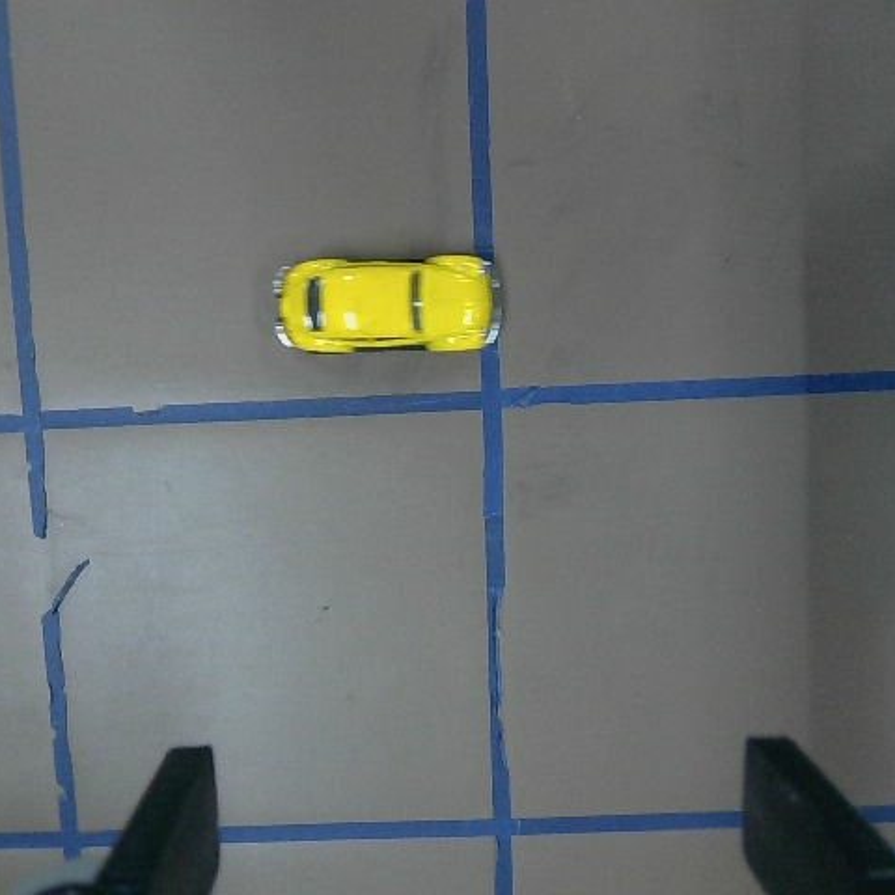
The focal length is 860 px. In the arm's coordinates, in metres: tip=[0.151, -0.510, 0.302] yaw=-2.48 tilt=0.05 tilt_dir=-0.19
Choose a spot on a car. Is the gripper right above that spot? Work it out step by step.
Car: at (437, 302)
Spot straight below the gripper: (453, 523)
Offset right in the picture ≈ -0.007 m
Offset up in the picture ≈ 0.115 m
Picture right, in the arm's axes = (cos(yaw), sin(yaw)) = (cos(-2.48), sin(-2.48)) = (-0.789, -0.614)
Picture up, in the arm's axes = (-sin(yaw), cos(yaw)) = (0.614, -0.789)
Move = offset right × picture right + offset up × picture up = -0.007 × (-0.789, -0.614) + 0.115 × (0.614, -0.789) = (0.076, -0.086) m
Goal = tip + move = (0.151, -0.510) + (0.076, -0.086) = (0.227, -0.596) m
Distance to move = √(0.076² + (-0.086)²) = 0.115 m
Lined up (within 0.02 m)? 0.115 ≥ 0.02, so no
